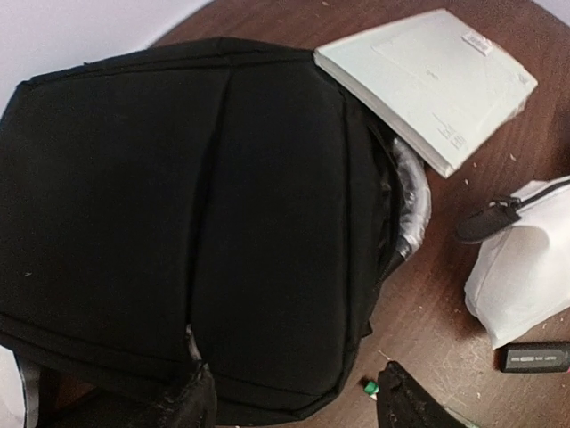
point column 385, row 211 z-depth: 8.2 inches.
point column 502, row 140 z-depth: 9.5 inches.
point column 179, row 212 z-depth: 8.0 inches.
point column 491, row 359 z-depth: 7.4 inches.
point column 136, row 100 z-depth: 9.1 inches.
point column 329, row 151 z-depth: 7.8 inches.
